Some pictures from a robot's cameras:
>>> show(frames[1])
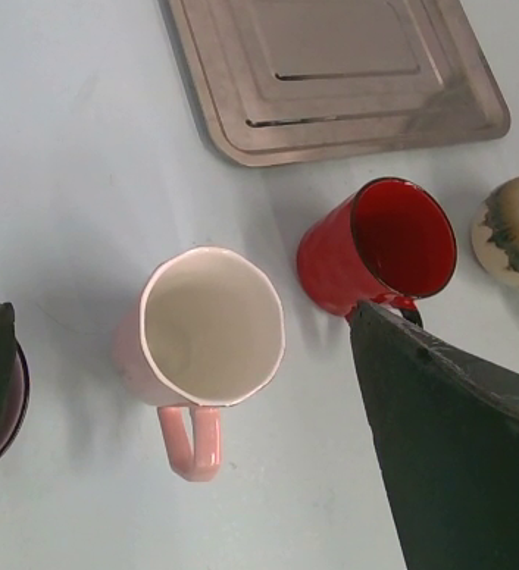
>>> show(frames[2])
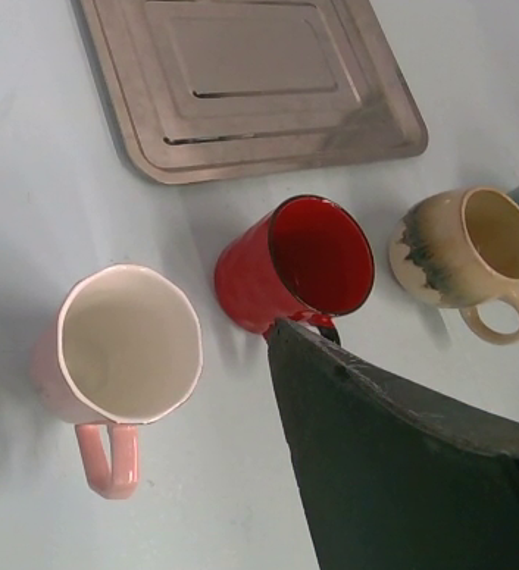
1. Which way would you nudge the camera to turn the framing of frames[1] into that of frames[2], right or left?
right
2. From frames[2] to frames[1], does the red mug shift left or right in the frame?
right
